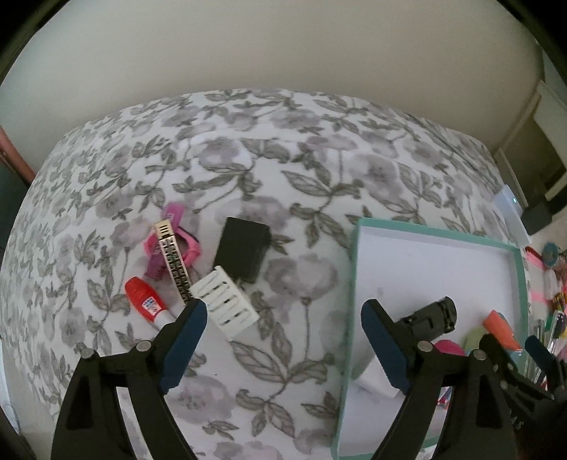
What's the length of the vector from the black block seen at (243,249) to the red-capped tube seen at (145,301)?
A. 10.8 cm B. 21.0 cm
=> A
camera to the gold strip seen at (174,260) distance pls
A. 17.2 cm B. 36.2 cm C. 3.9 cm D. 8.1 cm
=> A
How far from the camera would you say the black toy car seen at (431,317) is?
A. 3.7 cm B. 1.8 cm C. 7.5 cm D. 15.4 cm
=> D
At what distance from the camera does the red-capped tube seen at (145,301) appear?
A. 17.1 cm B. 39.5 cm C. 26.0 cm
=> A
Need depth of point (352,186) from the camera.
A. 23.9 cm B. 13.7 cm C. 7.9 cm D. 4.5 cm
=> A
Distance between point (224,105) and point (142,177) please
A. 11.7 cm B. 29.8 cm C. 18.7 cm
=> C
